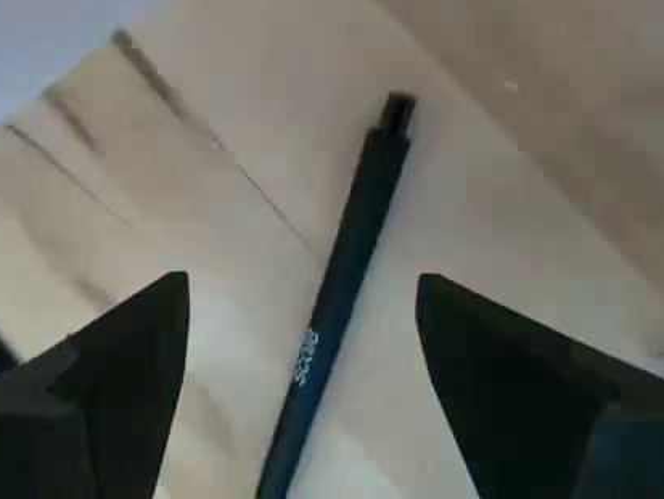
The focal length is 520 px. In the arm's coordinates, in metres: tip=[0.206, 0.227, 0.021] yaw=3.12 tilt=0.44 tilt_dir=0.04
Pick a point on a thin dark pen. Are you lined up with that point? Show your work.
Thin dark pen: pixel (340, 308)
Going straight down, the gripper lands at: (347, 246)
Offset right in the image: about -0.001 m
Offset up in the image: about -0.018 m
Image right, in the arm's axes = (cos(yaw), sin(yaw)) = (cos(3.12), sin(3.12)) = (-1.000, 0.022)
Image up, in the arm's axes = (-sin(yaw), cos(yaw)) = (-0.022, -1.000)
Move = offset right * image right + offset up * image up = -0.001 * (-1.000, 0.022) + (-0.018) * (-0.022, -1.000) = (0.001, 0.018) m
Goal = tip + move = (0.206, 0.227) + (0.001, 0.018) = (0.207, 0.245) m
Length of the move = sqrt(0.001^2 + 0.018^2) = 0.018 m
Lined up (within 0.02 m)? 0.018 < 0.02, so yes
